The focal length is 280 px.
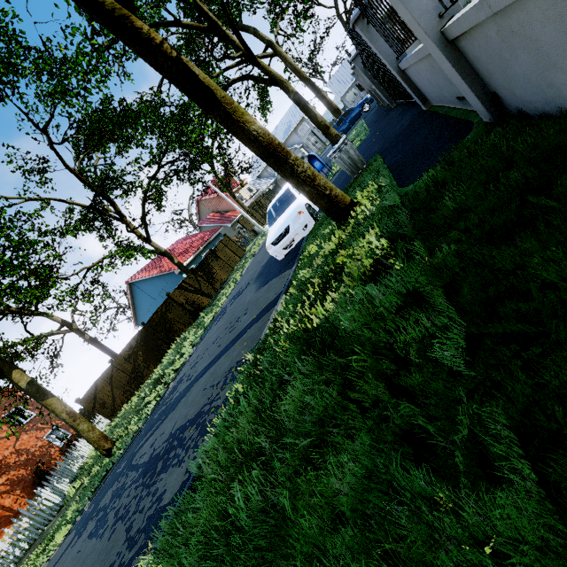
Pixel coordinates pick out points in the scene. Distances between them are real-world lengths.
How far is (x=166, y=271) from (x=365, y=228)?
2532 centimetres

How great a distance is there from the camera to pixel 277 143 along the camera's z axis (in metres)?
4.84

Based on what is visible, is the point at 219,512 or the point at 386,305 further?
the point at 219,512

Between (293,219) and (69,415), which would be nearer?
(293,219)

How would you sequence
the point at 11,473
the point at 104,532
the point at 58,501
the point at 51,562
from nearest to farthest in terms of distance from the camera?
the point at 104,532 < the point at 51,562 < the point at 58,501 < the point at 11,473

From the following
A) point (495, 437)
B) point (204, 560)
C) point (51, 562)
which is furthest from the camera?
point (51, 562)

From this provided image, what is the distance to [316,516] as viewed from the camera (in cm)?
173

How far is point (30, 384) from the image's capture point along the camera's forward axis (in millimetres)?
9852

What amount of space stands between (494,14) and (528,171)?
3.92ft

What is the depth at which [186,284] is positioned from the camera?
66.1 feet

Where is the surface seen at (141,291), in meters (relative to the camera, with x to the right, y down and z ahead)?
(-14.51, 0.77, 28.92)

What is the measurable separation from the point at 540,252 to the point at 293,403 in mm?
2166

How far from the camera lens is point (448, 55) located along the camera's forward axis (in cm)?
315

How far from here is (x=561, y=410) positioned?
1.12 metres

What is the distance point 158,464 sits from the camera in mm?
5254

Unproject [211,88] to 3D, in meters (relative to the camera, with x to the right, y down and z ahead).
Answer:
(-1.14, -3.10, 4.49)

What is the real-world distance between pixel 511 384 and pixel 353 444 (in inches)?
34.4

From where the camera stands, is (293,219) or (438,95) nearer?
(438,95)

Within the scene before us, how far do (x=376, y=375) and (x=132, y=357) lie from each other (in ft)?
63.6

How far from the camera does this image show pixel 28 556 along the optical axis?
9398 mm

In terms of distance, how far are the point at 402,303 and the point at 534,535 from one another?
159 centimetres

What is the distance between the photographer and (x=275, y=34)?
29.2 meters

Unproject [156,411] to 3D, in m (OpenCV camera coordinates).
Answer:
(-4.14, 4.17, 9.23)
